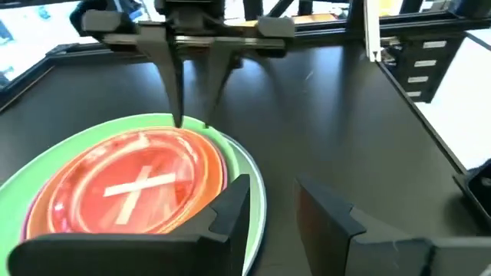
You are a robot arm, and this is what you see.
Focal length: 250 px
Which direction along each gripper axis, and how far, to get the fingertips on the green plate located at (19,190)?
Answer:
It's 251 mm to the left, 82 mm down and 128 mm forward.
